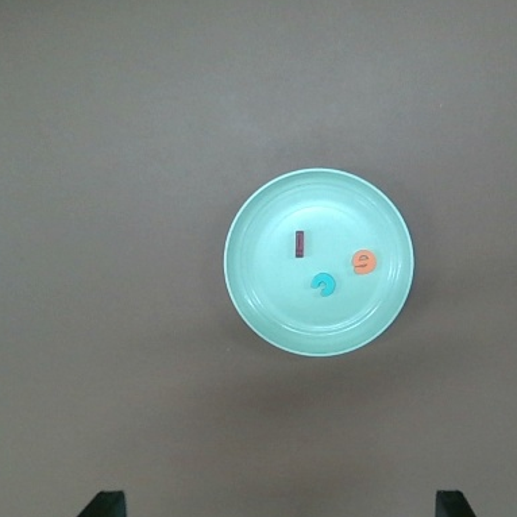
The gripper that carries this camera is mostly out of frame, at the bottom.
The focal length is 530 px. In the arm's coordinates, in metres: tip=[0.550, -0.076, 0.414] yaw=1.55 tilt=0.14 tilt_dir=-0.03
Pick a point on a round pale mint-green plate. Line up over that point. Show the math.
Round pale mint-green plate: pixel (343, 216)
Where the gripper would land: (306, 275)
Offset right in the picture ~ 0.040 m
Offset up in the picture ~ 0.062 m
Picture right, in the arm's axes = (cos(yaw), sin(yaw)) = (cos(1.55), sin(1.55)) = (0.021, 1.000)
Picture up, in the arm's axes = (-sin(yaw), cos(yaw)) = (-1.000, 0.021)
Move = offset right * picture right + offset up * picture up = 0.040 * (0.021, 1.000) + 0.062 * (-1.000, 0.021) = (-0.061, 0.041) m
Goal = tip + move = (0.550, -0.076) + (-0.061, 0.041) = (0.489, -0.035) m
Distance to move = sqrt((-0.061)**2 + 0.041**2) = 0.073 m
Lined up before the move (within 0.02 m)? 0.073 >= 0.02, so no
